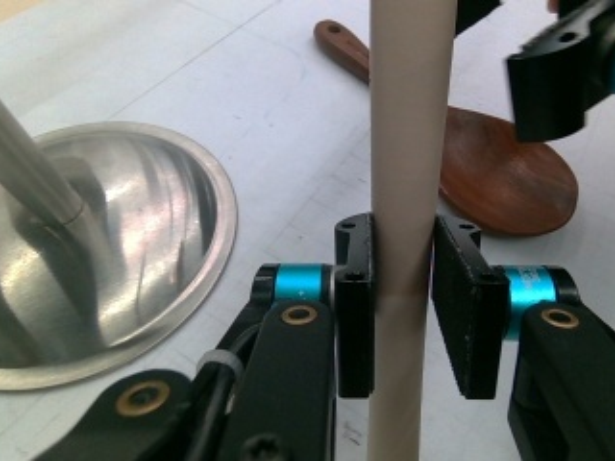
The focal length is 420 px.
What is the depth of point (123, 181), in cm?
21.1
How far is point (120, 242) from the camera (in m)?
0.194
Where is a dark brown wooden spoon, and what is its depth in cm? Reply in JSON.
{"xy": [508, 185], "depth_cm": 22.7}
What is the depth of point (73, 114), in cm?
24.5
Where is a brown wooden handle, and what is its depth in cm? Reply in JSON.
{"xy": [341, 45], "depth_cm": 27.8}
